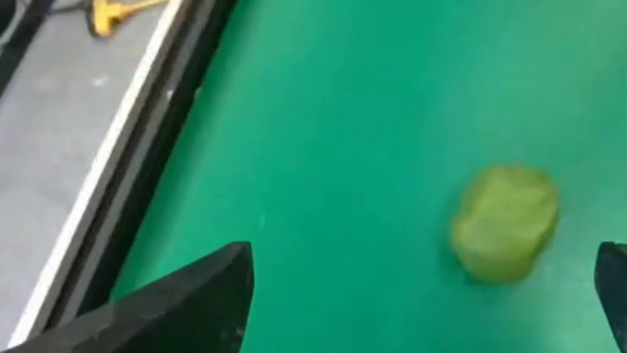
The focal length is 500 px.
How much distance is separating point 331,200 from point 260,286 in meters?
0.054

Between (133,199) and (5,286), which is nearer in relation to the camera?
(133,199)

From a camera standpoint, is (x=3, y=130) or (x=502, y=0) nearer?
(x=502, y=0)

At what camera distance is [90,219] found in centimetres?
26.7

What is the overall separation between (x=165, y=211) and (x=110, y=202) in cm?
2.6

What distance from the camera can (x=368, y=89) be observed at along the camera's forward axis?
263mm

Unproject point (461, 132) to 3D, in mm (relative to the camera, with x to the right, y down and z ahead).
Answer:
(76, -23, 244)

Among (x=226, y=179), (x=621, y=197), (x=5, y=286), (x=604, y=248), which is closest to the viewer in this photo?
(x=604, y=248)

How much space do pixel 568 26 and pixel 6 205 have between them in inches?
61.19

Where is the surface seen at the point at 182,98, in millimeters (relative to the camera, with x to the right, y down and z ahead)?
(-70, -42, 280)

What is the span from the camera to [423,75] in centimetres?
25.8

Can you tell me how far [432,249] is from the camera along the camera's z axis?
0.761 feet

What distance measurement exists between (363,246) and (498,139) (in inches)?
3.38

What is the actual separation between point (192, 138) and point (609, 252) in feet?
0.743

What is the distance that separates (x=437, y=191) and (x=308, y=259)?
0.234 ft

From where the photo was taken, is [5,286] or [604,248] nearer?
[604,248]

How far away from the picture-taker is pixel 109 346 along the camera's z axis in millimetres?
66

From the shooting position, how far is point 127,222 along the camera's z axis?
26.8cm

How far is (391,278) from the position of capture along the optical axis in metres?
0.233

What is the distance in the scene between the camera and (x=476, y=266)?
20.4cm

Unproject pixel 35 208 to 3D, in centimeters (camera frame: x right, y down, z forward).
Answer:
(-73.7, 8.6, 143.7)

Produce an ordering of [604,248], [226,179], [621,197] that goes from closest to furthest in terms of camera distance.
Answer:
[604,248] < [621,197] < [226,179]

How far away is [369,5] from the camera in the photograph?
0.277 meters
